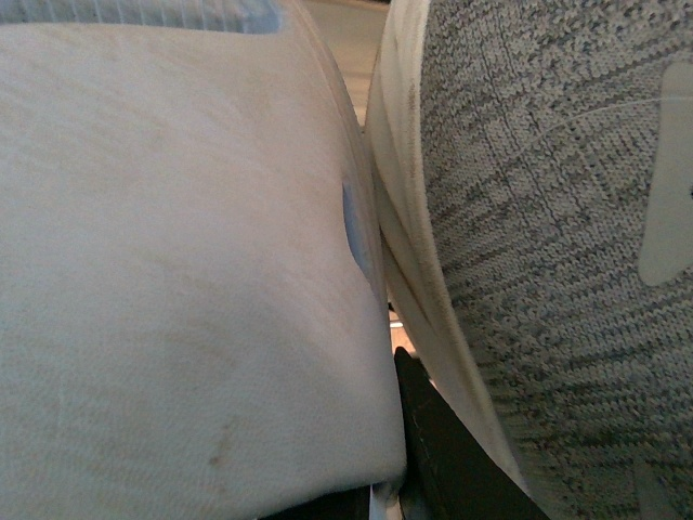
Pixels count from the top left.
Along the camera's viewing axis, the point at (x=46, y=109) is 6.0 cm out.
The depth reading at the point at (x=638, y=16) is 7.1 cm.
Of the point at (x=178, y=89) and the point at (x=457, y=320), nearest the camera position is the point at (x=178, y=89).
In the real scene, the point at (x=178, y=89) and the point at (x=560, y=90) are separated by 6.4 cm, point to point.
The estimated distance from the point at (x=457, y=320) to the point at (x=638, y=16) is 6.3 cm.
